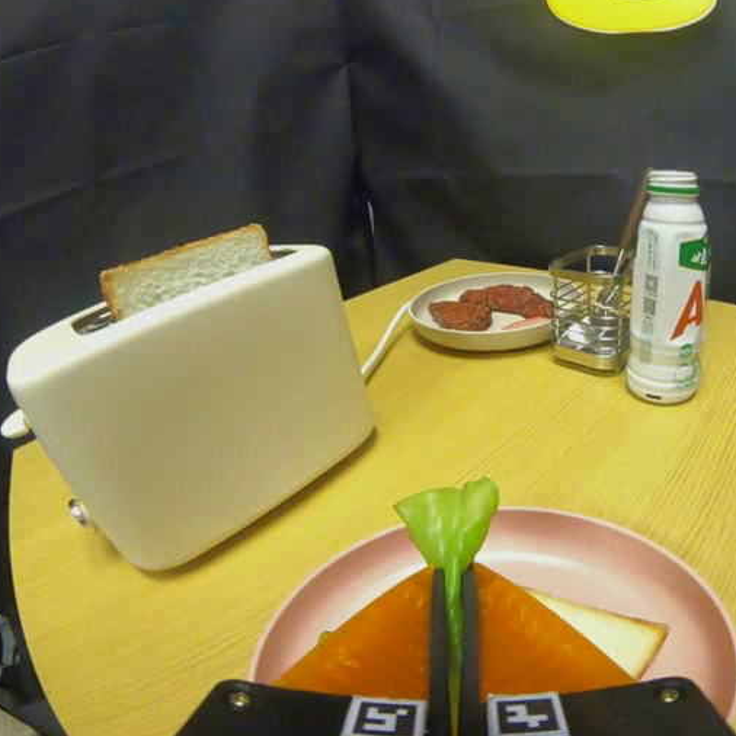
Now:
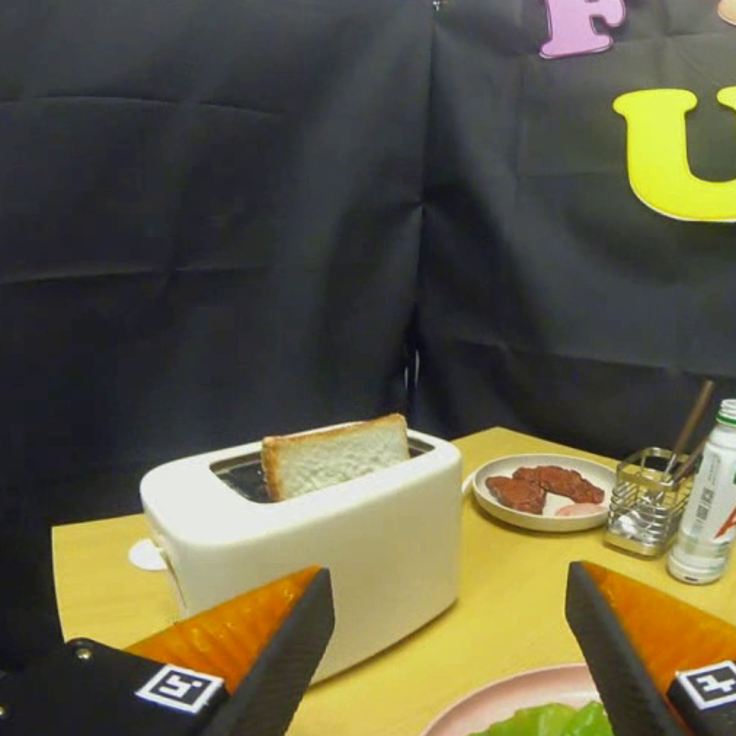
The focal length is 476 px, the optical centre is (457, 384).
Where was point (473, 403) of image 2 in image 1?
[429, 241]
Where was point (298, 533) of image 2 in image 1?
[115, 352]
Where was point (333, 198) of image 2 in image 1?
[247, 76]
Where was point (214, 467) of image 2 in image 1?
[85, 318]
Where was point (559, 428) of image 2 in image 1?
[517, 251]
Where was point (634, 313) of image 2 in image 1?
[576, 129]
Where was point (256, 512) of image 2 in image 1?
[80, 342]
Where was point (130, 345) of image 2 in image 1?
[72, 260]
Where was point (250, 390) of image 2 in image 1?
hidden
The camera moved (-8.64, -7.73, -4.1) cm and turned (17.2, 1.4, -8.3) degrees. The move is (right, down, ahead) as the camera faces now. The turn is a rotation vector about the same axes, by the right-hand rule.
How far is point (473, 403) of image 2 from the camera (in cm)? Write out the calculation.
In image 1: (429, 241)
Lens distortion: too large to triangulate
Depth by eye ≈ 99.7 cm
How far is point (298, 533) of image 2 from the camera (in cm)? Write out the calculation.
In image 1: (115, 352)
Lens distortion: too large to triangulate
Depth by eye ≈ 23.5 cm
